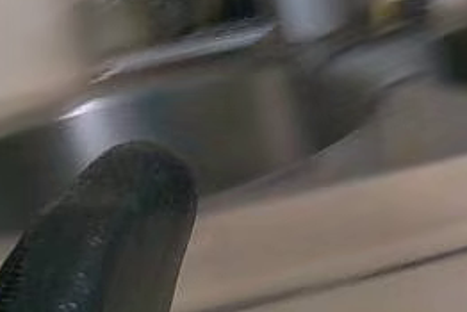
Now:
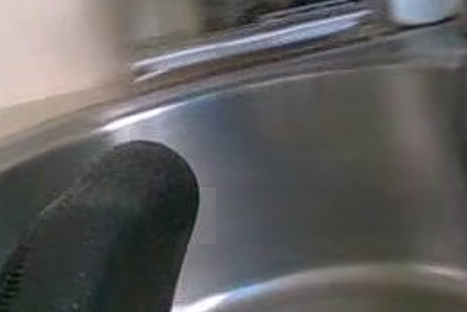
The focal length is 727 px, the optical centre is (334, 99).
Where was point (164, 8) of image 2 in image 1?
[119, 25]
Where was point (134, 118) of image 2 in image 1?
[95, 106]
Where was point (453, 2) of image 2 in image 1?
[338, 21]
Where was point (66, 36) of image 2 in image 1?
[47, 46]
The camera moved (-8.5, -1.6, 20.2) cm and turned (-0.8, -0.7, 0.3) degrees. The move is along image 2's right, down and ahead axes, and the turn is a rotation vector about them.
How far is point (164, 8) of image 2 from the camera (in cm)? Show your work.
Same point in image 1: (119, 25)
Lens distortion: small
Without the rotation = (119, 25) rotated by (0.8, 0.7, -0.3) degrees = (128, 16)
Disparity in x = 128 - 164 = -36 px
Pixels from centre = 128 - 334 = -206 px
Depth = (focal length · move right - pixels from centre · move ahead) / disparity = (727 · (-8.5) - (-206) · 20.2) / (-36) = (-6179.5 - (-4161.2)) / (-36) = -2018.3 / (-36) = 56.1 cm
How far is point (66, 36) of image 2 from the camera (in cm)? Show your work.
Same point in image 1: (47, 46)
Lens distortion: small
Without the rotation = (47, 46) rotated by (0.8, 0.7, -0.3) degrees = (57, 38)
Disparity in x = 57 - 66 = -9 px, too small to triangulate
Depth ≈ 60.8 cm
